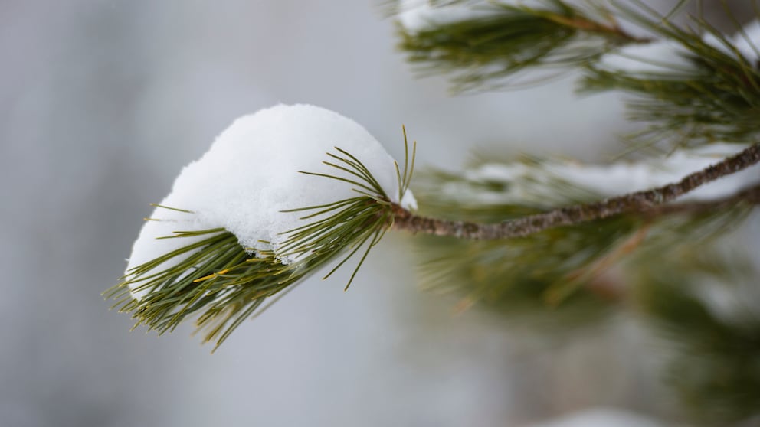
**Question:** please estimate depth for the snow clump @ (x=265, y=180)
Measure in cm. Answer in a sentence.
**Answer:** The camera is 24.2 cm from the snow clump @ (x=265, y=180).

